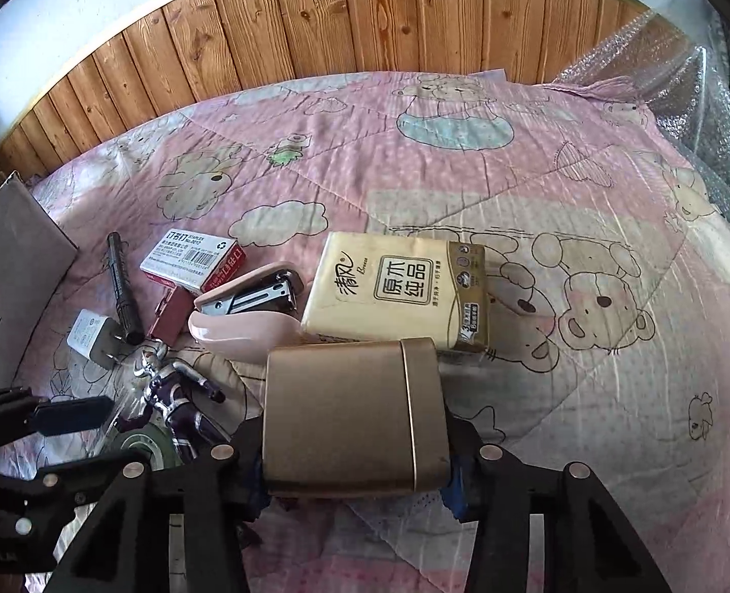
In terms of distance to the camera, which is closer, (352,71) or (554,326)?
(554,326)

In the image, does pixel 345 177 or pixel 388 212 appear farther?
pixel 345 177

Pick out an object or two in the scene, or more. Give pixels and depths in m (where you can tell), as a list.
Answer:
- pink stapler (250, 313): 0.129 m
- tissue pack (397, 293): 0.126 m
- gold metal tin (352, 415): 0.081 m
- wooden wall panel (357, 24)
- quilt (585, 374): 0.120 m

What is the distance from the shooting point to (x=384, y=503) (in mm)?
102

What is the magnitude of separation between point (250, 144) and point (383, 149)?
13.7cm

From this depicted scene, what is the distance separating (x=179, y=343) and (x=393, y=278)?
122mm

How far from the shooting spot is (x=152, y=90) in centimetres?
36.1

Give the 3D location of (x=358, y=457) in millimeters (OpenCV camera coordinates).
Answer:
(-1, 42, 74)

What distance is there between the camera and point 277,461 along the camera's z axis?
0.074m

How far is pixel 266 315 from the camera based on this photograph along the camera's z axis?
0.128m

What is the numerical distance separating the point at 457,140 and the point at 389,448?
0.811 feet

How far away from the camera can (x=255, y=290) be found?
0.142 meters

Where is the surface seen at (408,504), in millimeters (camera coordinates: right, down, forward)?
(17, 80, 101)

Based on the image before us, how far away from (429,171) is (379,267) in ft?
0.389

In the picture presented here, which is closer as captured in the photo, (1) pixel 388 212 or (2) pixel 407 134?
(1) pixel 388 212

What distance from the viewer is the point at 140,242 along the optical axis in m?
0.207

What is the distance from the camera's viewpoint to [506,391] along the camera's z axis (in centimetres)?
12.2

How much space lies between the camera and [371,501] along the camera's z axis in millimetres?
103
